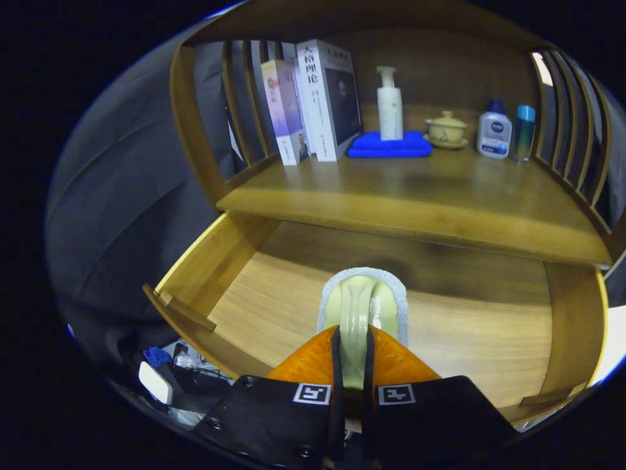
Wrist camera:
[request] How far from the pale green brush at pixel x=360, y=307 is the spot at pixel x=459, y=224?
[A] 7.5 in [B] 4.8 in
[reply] [B]
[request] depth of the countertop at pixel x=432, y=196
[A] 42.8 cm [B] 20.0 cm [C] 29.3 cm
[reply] [B]
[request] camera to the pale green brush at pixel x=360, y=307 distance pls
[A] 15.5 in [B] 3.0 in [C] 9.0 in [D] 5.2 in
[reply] [D]
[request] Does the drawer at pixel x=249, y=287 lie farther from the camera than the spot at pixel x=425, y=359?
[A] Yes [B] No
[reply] [A]
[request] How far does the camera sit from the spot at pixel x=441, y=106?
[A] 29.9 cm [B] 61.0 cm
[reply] [A]
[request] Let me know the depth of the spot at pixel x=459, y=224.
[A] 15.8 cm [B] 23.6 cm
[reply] [A]
